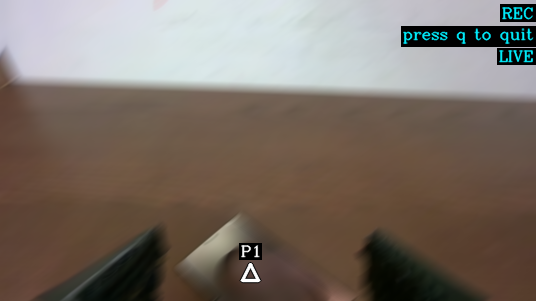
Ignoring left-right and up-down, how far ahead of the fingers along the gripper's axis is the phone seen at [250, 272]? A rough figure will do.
About 101 mm
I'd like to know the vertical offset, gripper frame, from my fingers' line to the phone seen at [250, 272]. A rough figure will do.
Down by 134 mm
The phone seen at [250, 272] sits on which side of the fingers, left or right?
Left
